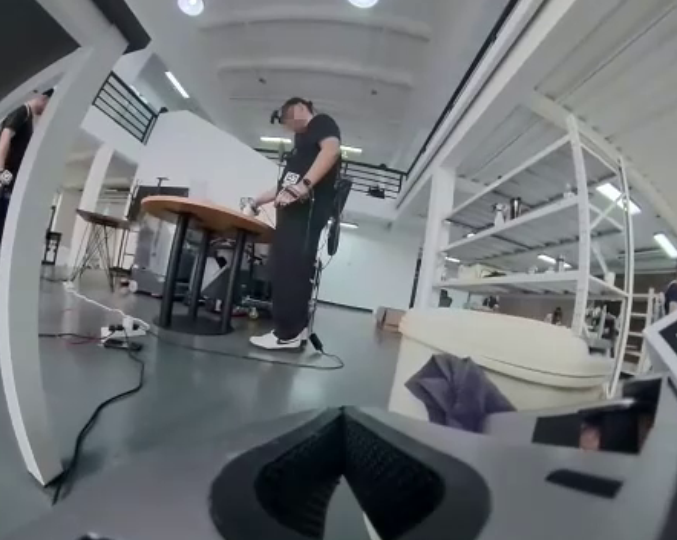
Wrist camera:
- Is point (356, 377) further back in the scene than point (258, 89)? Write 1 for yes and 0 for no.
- 0
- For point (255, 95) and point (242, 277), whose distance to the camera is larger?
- point (255, 95)
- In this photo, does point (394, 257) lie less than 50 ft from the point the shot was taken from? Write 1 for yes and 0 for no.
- 1
